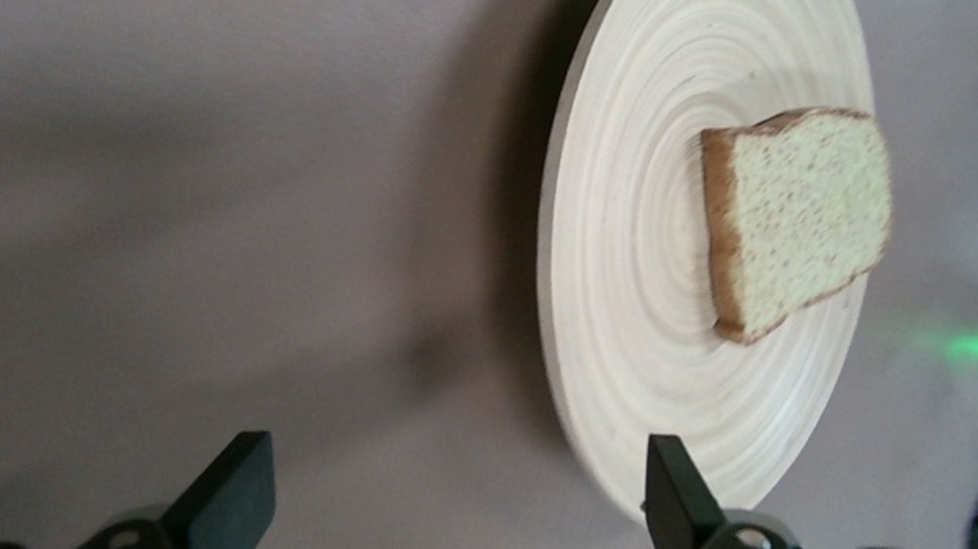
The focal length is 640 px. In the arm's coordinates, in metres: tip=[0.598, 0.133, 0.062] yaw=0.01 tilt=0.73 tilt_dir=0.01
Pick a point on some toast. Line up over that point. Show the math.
Toast: pixel (797, 226)
Going straight down, the gripper lands at: (341, 407)
Offset right in the picture ≈ 0.261 m
Offset up in the picture ≈ 0.045 m
Picture right, in the arm's axes = (cos(yaw), sin(yaw)) = (cos(0.01), sin(0.01)) = (1.000, 0.010)
Picture up, in the arm's axes = (-sin(yaw), cos(yaw)) = (-0.010, 1.000)
Move = offset right × picture right + offset up × picture up = 0.261 × (1.000, 0.010) + 0.045 × (-0.010, 1.000) = (0.261, 0.048) m
Goal = tip + move = (0.598, 0.133) + (0.261, 0.048) = (0.859, 0.181) m
Distance to move = √(0.261² + 0.048²) = 0.265 m
Lined up already (within 0.02 m)? 0.265 ≥ 0.02, so no
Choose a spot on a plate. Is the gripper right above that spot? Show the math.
Plate: pixel (626, 242)
Going straight down, the gripper lands at: (341, 407)
Offset right in the picture ≈ 0.136 m
Offset up in the picture ≈ 0.045 m
Picture right, in the arm's axes = (cos(yaw), sin(yaw)) = (cos(0.01), sin(0.01)) = (1.000, 0.010)
Picture up, in the arm's axes = (-sin(yaw), cos(yaw)) = (-0.010, 1.000)
Move = offset right × picture right + offset up × picture up = 0.136 × (1.000, 0.010) + 0.045 × (-0.010, 1.000) = (0.136, 0.046) m
Goal = tip + move = (0.598, 0.133) + (0.136, 0.046) = (0.734, 0.179) m
Distance to move = √(0.136² + 0.046²) = 0.144 m
Lined up (within 0.02 m)? 0.144 ≥ 0.02, so no
